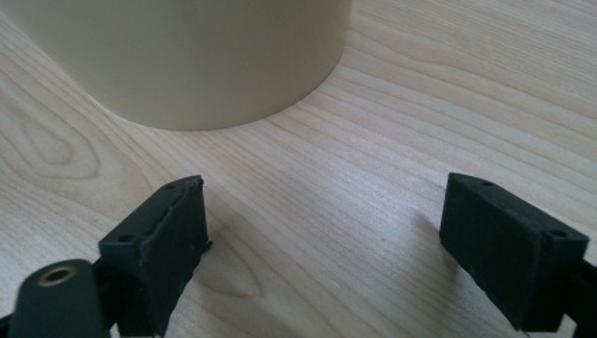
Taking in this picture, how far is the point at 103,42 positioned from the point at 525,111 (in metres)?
0.159

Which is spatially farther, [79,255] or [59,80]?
[59,80]

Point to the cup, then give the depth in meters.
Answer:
(190,57), 0.091 meters

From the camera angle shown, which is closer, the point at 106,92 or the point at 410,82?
the point at 106,92

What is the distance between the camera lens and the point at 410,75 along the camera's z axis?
14.1 centimetres

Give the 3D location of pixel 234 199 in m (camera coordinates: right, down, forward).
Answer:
(-0.023, 0.011, 0.111)

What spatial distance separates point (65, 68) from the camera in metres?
0.108

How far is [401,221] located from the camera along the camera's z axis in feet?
0.349

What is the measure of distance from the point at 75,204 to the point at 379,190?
0.362 feet

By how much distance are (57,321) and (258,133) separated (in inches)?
3.58

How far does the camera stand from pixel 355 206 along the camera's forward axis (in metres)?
0.109

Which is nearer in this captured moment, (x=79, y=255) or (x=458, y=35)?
(x=79, y=255)

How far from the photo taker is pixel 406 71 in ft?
0.466

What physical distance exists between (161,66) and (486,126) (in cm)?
12.6

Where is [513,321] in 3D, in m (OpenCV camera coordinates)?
(0.047, 0.034, 0.067)

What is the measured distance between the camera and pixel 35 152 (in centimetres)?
12.0

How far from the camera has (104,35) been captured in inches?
3.25

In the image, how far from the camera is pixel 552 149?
0.396ft
